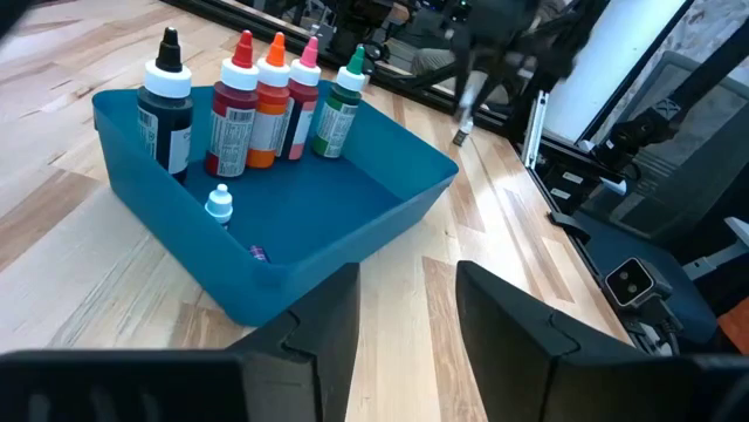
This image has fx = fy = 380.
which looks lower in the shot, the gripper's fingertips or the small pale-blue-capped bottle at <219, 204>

The gripper's fingertips.

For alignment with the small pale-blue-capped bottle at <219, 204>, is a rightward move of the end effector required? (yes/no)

No.

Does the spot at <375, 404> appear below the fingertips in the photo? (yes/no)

Yes.

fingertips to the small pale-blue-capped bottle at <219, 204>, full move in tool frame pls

0.116 m to the left, 0.024 m down and 0.142 m forward.

